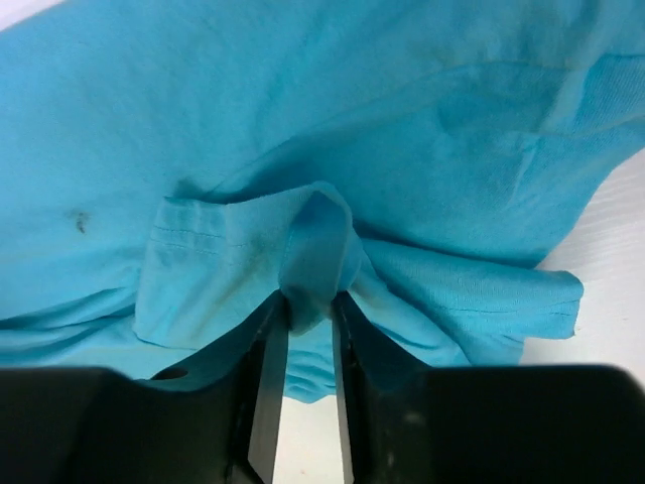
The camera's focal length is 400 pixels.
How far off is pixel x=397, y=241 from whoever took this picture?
roughly 15.8 centimetres
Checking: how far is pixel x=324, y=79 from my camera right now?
roughly 12.2 centimetres
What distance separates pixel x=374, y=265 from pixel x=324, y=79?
roughly 7.4 centimetres
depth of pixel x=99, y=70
roughly 13.2 centimetres
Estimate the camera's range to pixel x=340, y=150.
roughly 13.9 centimetres
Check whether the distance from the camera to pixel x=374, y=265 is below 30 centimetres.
yep
